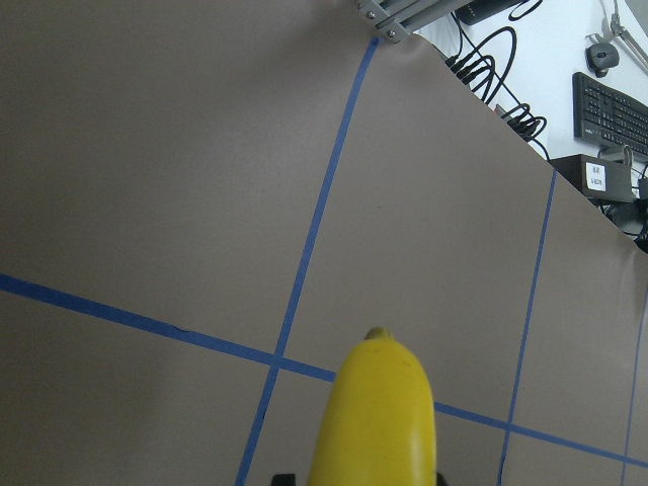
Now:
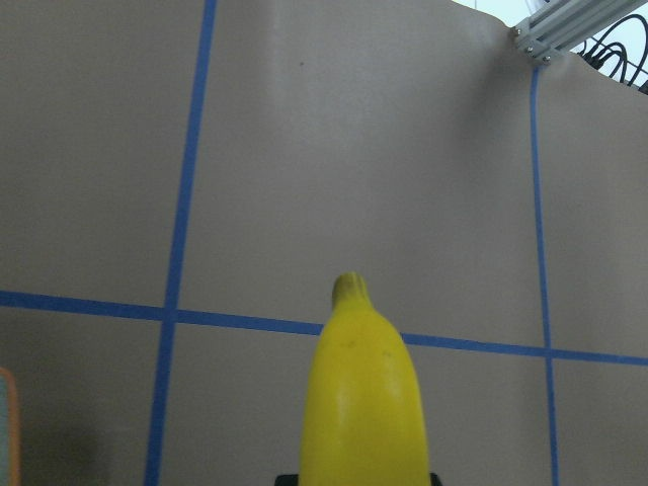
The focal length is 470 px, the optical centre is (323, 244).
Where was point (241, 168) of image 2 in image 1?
out of view
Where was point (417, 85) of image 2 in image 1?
out of view
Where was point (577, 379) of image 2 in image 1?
[248, 413]
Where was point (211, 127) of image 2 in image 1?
out of view
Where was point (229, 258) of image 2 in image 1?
out of view
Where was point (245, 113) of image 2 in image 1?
out of view
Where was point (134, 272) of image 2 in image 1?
out of view
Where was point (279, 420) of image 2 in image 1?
out of view
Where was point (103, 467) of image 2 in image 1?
out of view
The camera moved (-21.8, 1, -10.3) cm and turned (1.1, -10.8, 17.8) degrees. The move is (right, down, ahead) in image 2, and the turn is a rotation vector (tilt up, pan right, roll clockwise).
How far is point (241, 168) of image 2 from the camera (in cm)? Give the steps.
Same point in image 1: out of view, so can't triangulate
Estimated depth ≈ 40.9 cm
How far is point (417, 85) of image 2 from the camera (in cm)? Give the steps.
Same point in image 1: out of view, so can't triangulate
Estimated depth ≈ 50.9 cm
